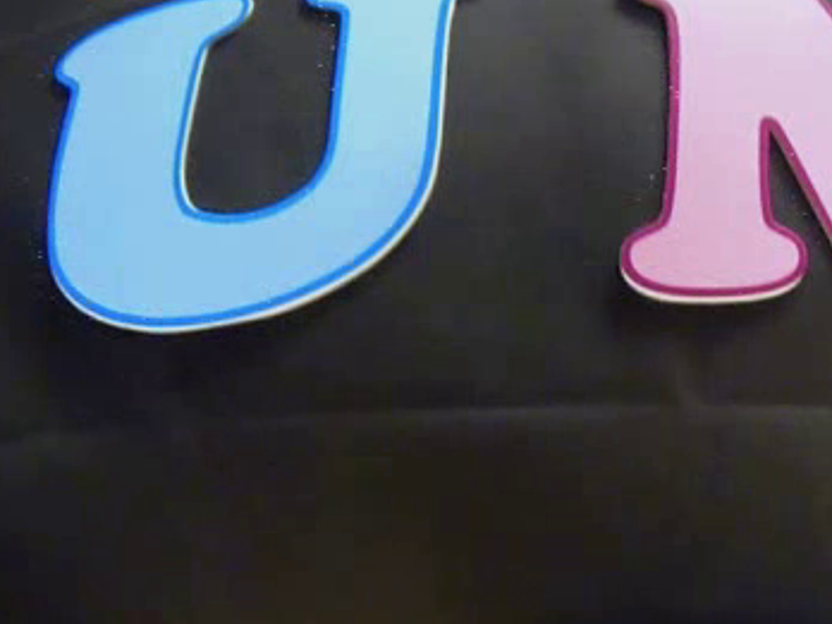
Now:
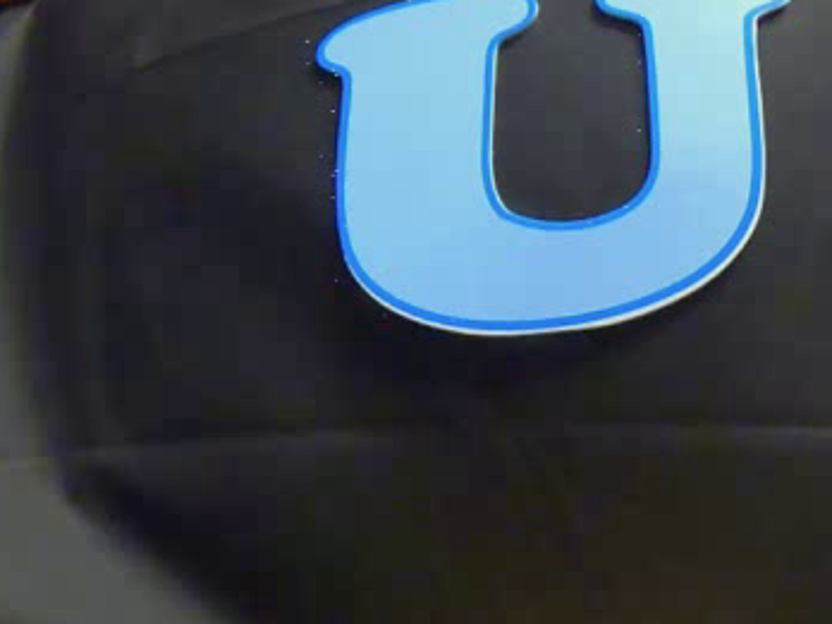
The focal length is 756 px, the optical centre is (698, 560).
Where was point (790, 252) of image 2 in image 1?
[477, 230]
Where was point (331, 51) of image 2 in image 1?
[69, 63]
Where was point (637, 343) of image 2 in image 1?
[310, 330]
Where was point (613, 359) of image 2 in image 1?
[290, 348]
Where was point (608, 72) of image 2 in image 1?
[304, 63]
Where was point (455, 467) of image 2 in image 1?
[152, 467]
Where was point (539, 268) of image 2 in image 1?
[215, 261]
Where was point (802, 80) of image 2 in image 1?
[504, 55]
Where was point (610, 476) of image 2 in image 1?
[291, 470]
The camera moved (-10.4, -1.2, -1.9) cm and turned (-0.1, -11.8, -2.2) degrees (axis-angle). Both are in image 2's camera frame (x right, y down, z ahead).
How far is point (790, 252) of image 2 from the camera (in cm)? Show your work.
Same point in image 1: (477, 230)
Lens distortion: too large to triangulate
Estimated depth ≈ 43.4 cm
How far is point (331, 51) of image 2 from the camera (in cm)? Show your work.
Same point in image 1: (69, 63)
Lens distortion: too large to triangulate
Estimated depth ≈ 36.9 cm
